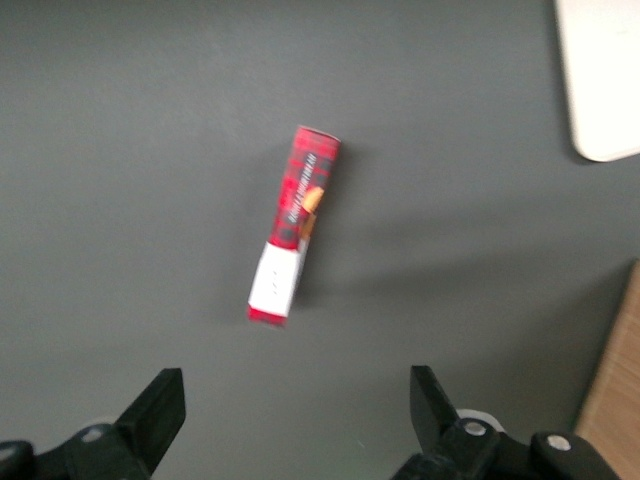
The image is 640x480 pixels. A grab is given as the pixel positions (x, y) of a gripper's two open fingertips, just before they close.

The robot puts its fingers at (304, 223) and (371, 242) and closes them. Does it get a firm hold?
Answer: No

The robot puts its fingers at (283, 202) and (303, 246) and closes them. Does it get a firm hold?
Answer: No

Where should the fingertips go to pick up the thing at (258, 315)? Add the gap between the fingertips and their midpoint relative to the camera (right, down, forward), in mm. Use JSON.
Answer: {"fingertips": [[265, 221], [318, 237]], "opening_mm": 59, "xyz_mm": [-33, -17, 417]}

